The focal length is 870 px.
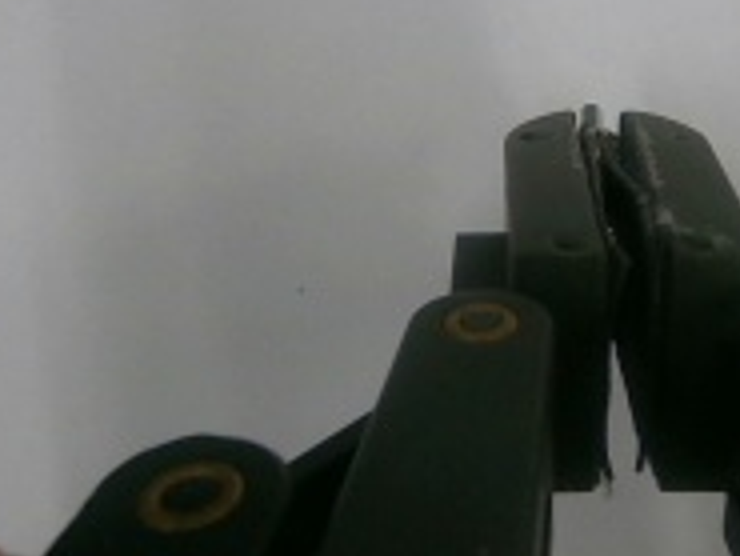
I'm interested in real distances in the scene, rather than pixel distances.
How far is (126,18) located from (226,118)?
0.92 inches

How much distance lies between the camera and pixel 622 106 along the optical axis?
122mm

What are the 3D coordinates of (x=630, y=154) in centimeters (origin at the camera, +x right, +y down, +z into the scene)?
(2.8, -1.4, 9.1)

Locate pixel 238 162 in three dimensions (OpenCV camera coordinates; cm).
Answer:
(-1.9, -1.8, 13.8)

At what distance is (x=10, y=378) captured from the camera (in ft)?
0.481

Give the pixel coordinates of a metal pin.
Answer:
(606, 130)

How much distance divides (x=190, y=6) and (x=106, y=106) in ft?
0.067

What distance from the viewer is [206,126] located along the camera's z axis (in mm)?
139

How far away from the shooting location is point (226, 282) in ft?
0.452

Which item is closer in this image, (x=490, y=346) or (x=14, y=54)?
(x=490, y=346)

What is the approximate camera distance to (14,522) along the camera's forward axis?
5.75 inches

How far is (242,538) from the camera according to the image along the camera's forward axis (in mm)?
59

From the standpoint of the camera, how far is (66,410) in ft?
0.473

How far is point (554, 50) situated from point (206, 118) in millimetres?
54

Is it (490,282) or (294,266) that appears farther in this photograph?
(294,266)

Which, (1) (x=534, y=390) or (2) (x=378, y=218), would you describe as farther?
(2) (x=378, y=218)

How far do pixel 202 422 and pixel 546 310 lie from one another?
7.7cm

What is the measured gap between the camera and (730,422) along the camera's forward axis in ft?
0.250
